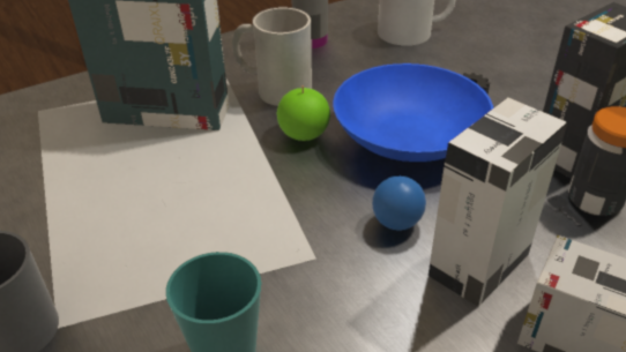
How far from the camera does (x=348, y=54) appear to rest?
3.270 ft

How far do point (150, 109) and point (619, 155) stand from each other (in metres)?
0.548

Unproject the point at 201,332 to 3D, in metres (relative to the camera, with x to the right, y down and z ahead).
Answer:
(-0.086, 0.122, 0.506)

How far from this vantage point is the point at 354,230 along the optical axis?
0.702m

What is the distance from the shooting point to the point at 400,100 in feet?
2.875

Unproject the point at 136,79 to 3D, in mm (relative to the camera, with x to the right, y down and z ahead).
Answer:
(-213, -117, 814)

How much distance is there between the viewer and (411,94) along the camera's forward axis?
0.878 meters

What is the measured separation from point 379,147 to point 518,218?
0.672ft

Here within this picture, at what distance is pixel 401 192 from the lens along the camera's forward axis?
66.6 centimetres

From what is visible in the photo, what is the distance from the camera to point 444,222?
0.594 meters

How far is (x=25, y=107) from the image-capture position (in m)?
0.895

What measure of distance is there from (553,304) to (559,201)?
0.730 ft

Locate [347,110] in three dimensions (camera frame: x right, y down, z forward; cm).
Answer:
(4.4, -8.3, 83.4)

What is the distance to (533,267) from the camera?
2.149 feet

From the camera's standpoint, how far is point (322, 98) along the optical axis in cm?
80.7
